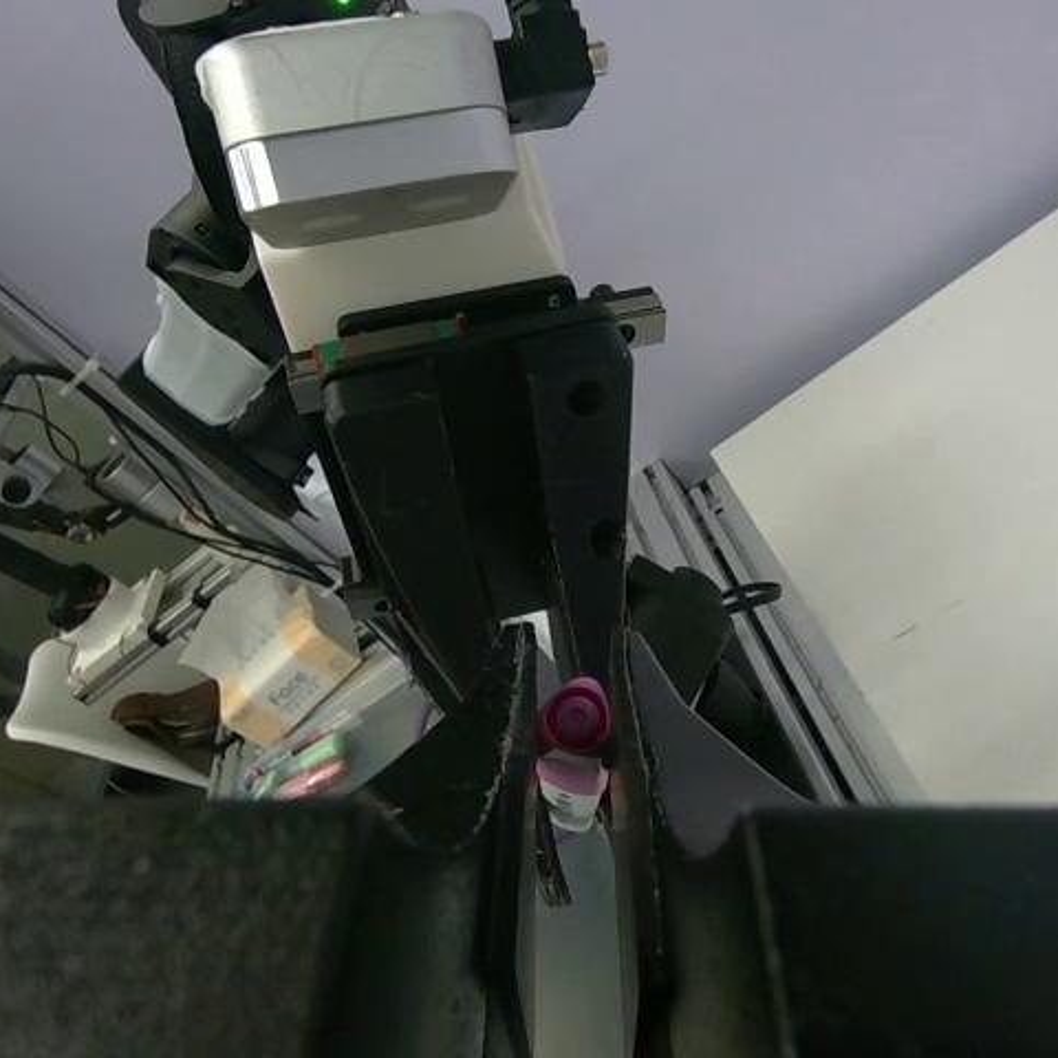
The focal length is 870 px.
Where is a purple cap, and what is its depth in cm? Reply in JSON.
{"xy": [576, 717], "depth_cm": 12.5}
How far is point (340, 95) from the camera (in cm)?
11.7
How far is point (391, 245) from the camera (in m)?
0.163
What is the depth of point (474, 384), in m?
0.171
